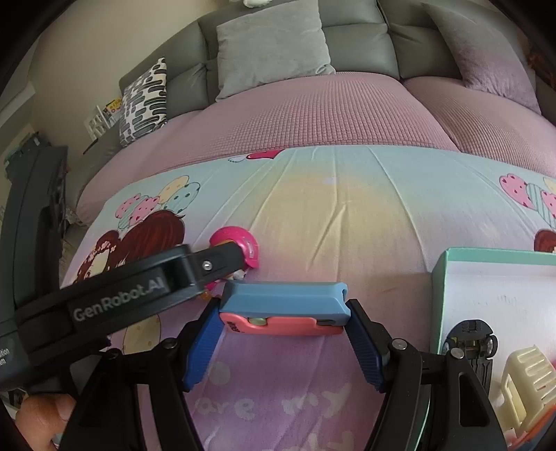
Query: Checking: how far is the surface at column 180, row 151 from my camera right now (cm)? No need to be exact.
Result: 42 centimetres.
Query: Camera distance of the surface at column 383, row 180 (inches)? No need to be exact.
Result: 7 inches.
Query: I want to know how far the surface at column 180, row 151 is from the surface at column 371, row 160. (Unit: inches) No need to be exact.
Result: 16 inches.
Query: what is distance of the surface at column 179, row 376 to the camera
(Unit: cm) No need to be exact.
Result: 6 centimetres.
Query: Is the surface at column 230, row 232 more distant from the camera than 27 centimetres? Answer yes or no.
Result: No.
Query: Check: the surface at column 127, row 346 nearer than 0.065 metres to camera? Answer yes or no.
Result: No.
